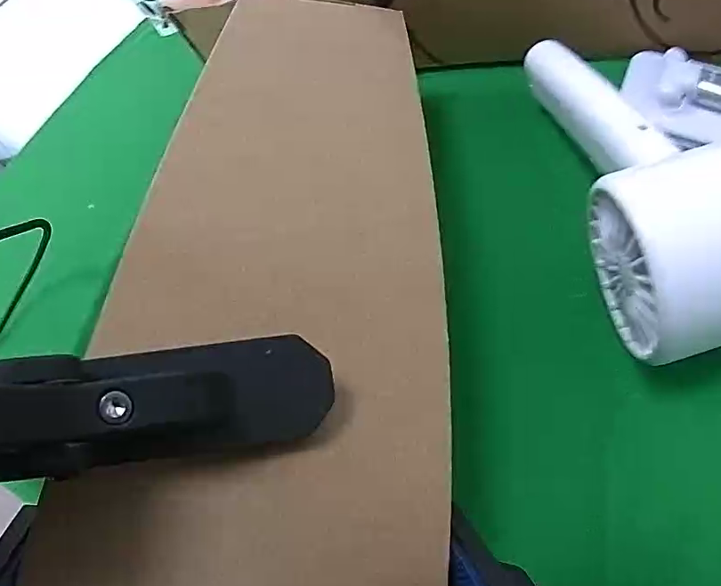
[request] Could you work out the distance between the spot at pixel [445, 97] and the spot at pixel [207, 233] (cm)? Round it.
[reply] About 19 cm.
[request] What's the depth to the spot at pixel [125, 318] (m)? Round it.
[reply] About 0.11 m.
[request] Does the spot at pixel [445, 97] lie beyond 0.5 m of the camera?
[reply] No.
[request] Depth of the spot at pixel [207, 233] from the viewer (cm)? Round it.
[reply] About 13 cm.
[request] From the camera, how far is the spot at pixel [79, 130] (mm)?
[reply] About 458 mm.
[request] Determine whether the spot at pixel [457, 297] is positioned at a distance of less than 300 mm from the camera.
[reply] Yes.
